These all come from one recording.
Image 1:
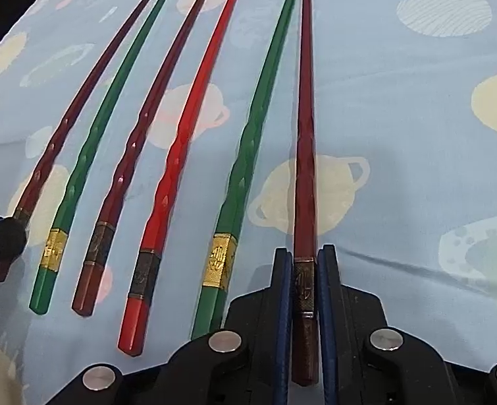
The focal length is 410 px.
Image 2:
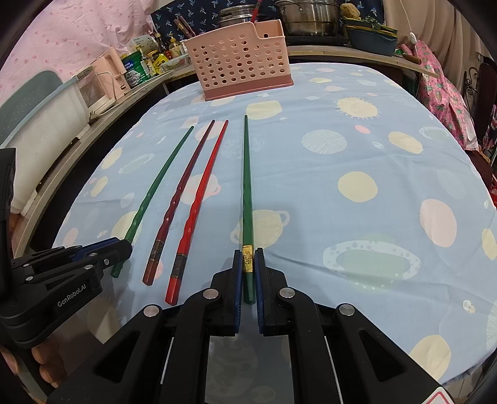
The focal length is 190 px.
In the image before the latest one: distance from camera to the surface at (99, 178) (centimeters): 19.2
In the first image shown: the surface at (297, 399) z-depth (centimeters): 11.2
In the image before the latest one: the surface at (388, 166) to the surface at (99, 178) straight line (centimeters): 13.4
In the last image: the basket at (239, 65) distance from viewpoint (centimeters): 28.9
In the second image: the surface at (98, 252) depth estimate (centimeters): 11.8
